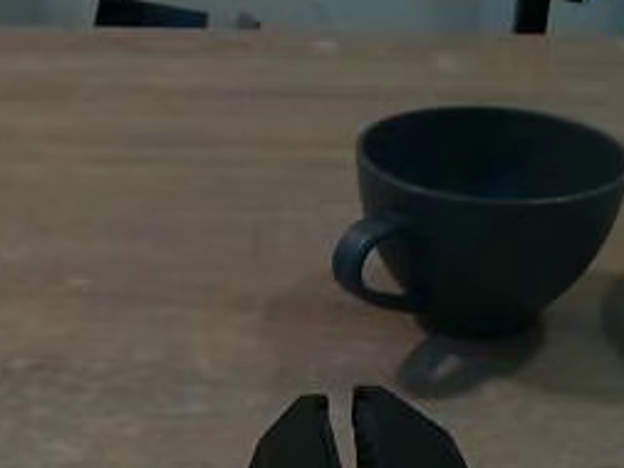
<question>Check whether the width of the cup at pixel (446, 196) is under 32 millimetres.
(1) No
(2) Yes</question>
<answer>1</answer>
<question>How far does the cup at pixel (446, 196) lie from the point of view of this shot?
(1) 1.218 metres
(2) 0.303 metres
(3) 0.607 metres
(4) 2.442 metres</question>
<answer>2</answer>
